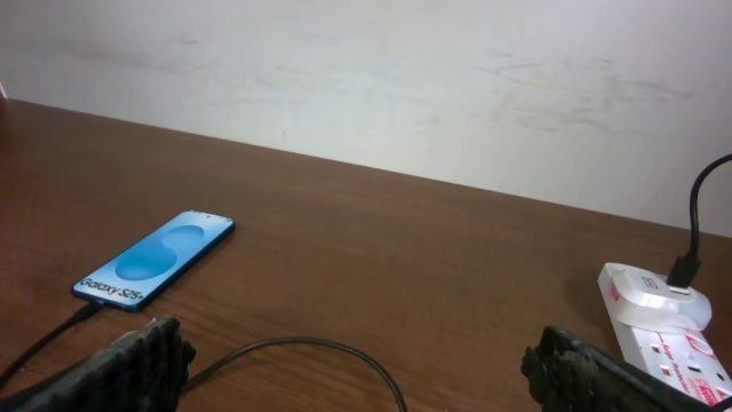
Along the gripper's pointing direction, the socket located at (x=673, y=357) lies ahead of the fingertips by 0.145 m.
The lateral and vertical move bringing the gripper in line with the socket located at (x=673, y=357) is 0.245 m to the right and 0.160 m down.
